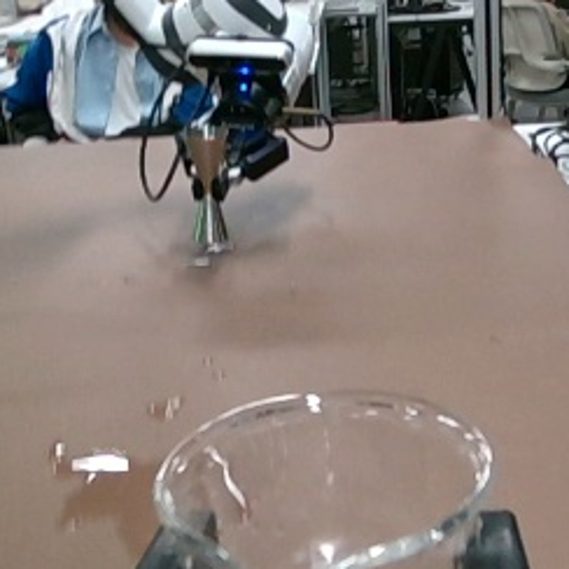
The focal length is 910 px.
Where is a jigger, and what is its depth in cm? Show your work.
Pixel: (206, 138)
Edges: (205, 124), (213, 252)
Span in the image = sqrt((213 - 205)**2 + (252 - 124)**2) = 128 px
Actual span ~ 13.8 cm
Depth = focal length * actual span / span in the image = 910 * 13.8 / 128 = 98.1 cm
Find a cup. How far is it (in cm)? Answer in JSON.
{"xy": [341, 500], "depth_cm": 16.9}
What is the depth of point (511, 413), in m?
0.621
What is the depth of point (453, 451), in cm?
16.1
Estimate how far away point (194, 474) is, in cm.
15.5
